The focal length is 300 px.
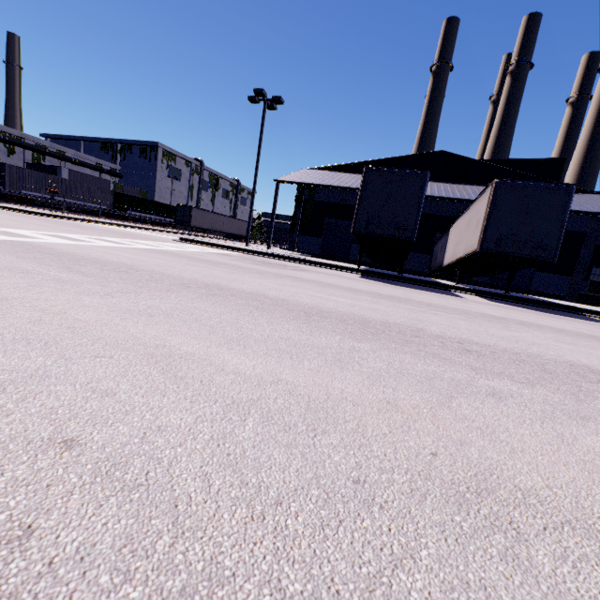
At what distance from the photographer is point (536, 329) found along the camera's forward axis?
234 inches

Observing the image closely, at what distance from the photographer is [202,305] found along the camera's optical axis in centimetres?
345

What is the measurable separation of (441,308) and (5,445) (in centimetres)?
703

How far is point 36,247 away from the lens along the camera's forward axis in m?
5.88

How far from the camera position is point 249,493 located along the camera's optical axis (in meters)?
1.00

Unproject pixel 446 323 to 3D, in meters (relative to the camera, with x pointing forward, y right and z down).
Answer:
(4.89, 2.39, 0.39)

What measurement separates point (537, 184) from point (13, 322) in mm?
14732

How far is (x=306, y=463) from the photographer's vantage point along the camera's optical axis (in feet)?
3.89

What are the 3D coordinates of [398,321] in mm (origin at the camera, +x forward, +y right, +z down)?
(4449, 1467, 313)

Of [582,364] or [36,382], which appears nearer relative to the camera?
[36,382]

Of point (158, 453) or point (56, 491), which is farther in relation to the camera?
point (158, 453)

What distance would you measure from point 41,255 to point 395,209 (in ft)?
37.4

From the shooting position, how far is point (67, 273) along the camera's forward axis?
396cm

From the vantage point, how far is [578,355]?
4102 mm

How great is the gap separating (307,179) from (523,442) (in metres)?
24.9

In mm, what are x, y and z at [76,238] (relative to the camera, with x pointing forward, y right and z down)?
(9023, -6725, -1847)

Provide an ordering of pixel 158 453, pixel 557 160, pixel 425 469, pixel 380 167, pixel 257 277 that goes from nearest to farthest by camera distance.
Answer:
pixel 158 453 → pixel 425 469 → pixel 257 277 → pixel 380 167 → pixel 557 160

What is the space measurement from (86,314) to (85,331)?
44cm

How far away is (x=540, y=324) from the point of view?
22.3 feet

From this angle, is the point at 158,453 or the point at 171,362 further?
the point at 171,362

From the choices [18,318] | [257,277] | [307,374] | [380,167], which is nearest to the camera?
[307,374]

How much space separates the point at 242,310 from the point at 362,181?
1105cm

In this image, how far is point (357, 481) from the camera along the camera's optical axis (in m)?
1.14
